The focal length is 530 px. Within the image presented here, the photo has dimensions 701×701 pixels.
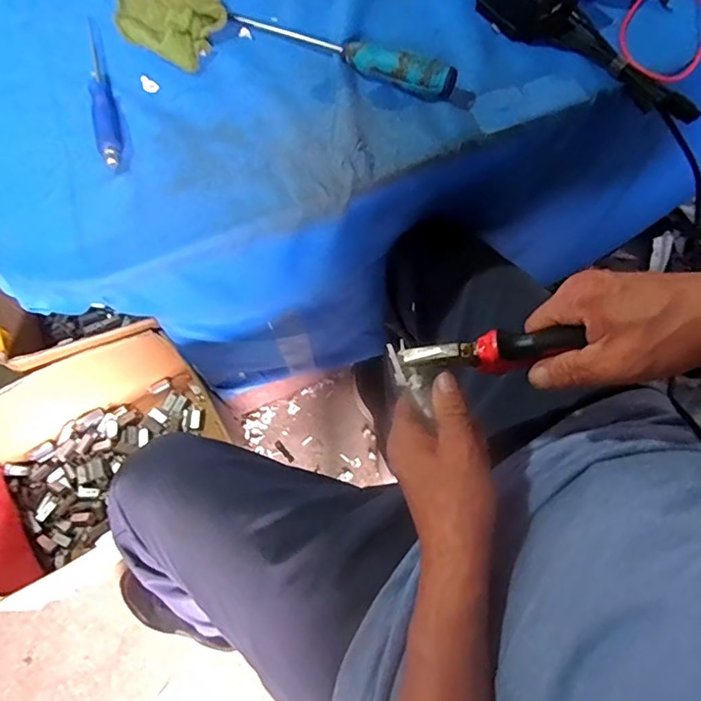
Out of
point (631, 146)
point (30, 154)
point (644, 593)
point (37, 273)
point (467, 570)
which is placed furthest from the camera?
point (631, 146)

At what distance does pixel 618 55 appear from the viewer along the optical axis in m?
0.482

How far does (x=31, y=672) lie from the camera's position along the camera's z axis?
2.839 feet

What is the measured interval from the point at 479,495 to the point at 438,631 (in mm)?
77

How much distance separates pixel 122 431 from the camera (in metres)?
0.973

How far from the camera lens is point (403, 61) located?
1.488 feet

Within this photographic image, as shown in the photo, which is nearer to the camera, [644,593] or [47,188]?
[644,593]

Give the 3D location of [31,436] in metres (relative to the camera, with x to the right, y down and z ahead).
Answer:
(-0.556, 0.149, 0.945)

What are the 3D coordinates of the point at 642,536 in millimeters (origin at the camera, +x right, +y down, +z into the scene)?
(157, 100, 281)

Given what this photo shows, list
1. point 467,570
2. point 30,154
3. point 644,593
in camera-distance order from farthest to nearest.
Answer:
1. point 30,154
2. point 467,570
3. point 644,593

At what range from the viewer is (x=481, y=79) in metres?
0.477

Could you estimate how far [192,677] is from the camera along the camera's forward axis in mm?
862

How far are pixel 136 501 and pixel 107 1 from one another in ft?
1.627

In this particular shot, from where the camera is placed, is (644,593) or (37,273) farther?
(37,273)

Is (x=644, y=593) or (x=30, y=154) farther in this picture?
(x=30, y=154)

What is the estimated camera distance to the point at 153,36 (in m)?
0.491

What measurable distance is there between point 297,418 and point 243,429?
0.332 feet

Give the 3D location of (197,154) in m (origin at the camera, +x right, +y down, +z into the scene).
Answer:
(-0.131, -0.168, 0.451)

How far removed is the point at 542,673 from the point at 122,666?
81.7 centimetres

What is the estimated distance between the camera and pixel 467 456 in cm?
32.8

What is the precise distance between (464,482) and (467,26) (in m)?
0.454

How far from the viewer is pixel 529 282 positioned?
56.1cm

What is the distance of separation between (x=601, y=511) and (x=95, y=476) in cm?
88.3
